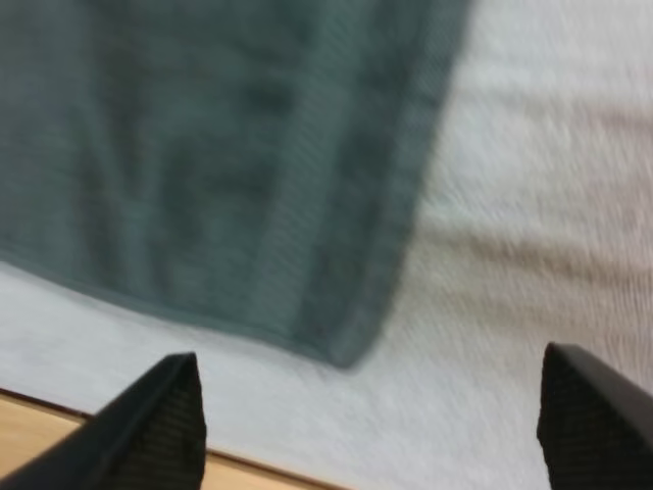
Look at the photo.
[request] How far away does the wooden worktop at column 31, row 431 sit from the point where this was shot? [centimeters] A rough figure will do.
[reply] approximately 35 cm
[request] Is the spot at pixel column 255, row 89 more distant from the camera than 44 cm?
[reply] nope
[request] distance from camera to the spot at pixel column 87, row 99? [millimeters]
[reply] approximately 341 mm
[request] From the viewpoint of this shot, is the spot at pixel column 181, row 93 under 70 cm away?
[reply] yep
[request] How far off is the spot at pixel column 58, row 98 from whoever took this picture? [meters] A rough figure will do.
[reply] approximately 0.34 m
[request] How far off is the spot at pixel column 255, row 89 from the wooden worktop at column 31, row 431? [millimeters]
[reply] approximately 226 mm
